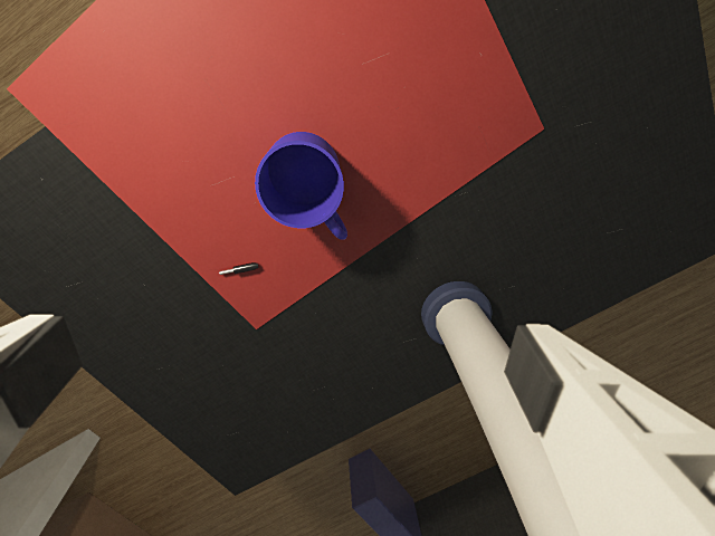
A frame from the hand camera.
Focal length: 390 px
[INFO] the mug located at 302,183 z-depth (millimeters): 435
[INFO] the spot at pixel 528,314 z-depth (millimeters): 543
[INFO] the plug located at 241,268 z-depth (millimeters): 465
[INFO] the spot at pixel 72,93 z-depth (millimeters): 383
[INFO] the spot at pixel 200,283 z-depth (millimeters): 480
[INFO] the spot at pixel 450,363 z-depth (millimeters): 567
